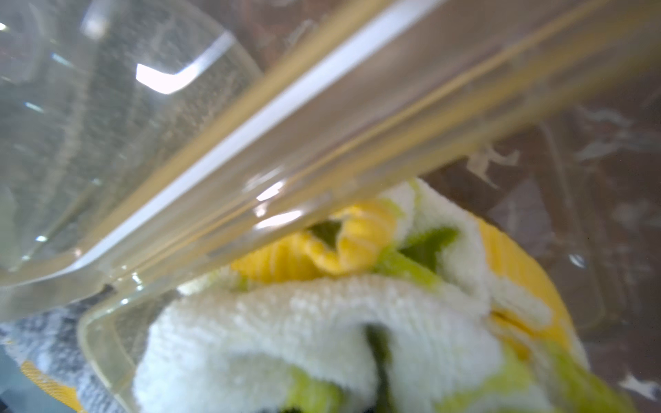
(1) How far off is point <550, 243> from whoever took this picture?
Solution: approx. 3 inches
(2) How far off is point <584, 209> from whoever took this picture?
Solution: approx. 3 inches
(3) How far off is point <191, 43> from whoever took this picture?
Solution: approx. 4 inches
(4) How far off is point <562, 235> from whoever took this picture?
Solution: approx. 3 inches
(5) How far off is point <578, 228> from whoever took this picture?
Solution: approx. 3 inches
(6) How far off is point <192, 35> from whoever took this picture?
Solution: approx. 4 inches
